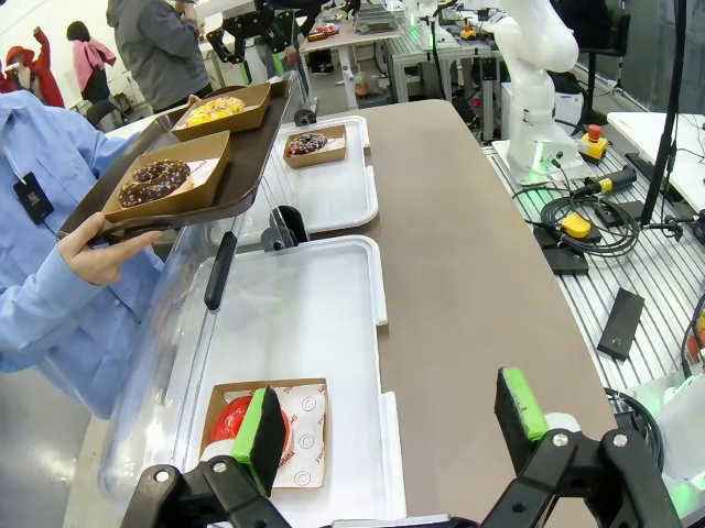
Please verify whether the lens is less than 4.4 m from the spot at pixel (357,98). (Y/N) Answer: Y.
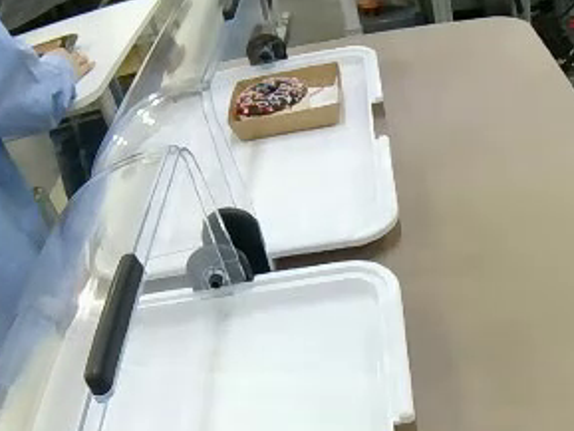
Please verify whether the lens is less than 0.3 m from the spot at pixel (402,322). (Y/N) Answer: N.
